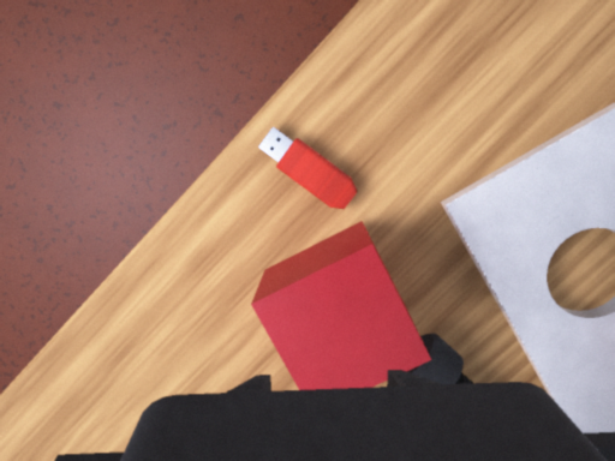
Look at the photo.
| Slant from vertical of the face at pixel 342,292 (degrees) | 90 |
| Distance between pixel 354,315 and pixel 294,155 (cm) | 8 |
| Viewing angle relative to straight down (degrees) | 11 |
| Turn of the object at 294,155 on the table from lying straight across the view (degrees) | 37 |
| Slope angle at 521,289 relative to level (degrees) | 0 |
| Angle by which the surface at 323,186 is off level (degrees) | 0 |
